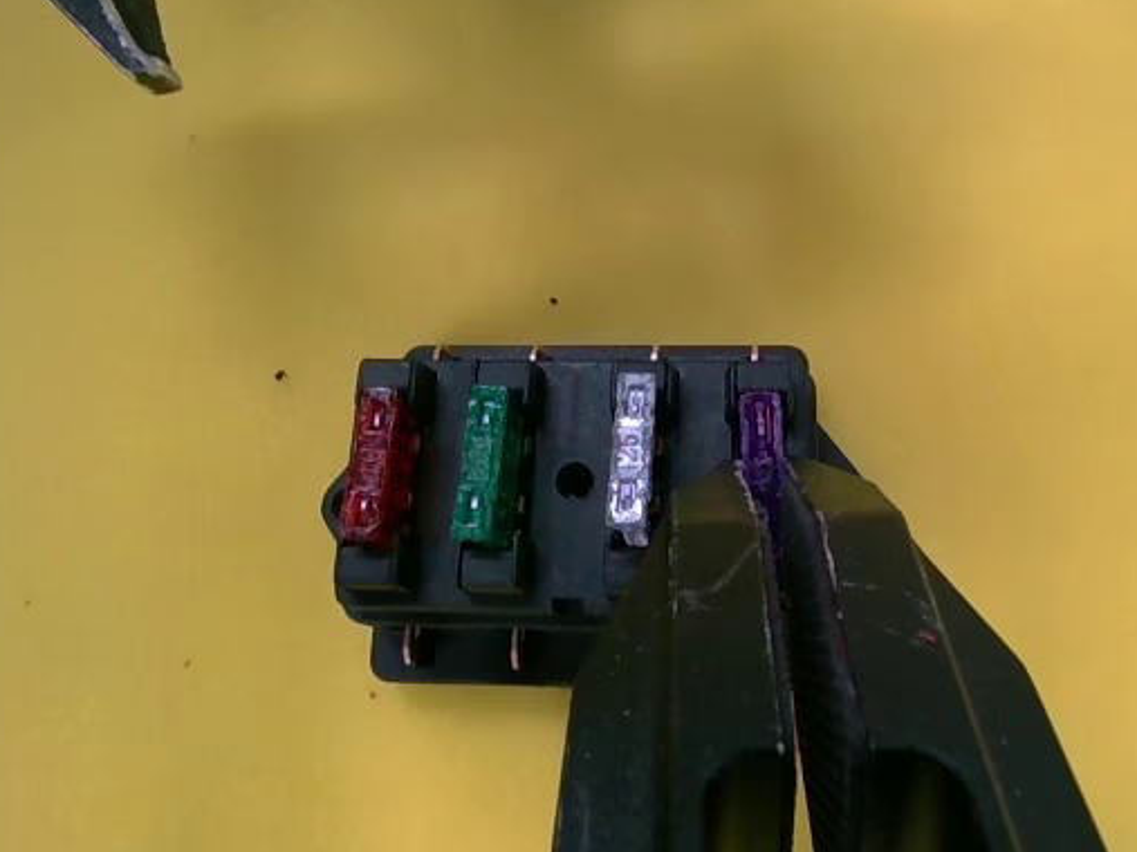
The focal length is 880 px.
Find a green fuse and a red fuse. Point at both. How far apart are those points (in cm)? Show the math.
Green fuse: pixel (485, 505), depth ≈ 12.0 cm
Red fuse: pixel (384, 433), depth ≈ 12.4 cm
Offset in the image plane ≈ 1.8 cm
Depth offset = 12.4 - 12.0 = 0.4 cm
Total distance = √(offset in the image plane² + depth offset²) = √(1.8² + 0.4²) = 1.8 cm
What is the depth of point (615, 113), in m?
0.169
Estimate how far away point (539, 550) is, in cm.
12.6
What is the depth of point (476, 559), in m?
0.122
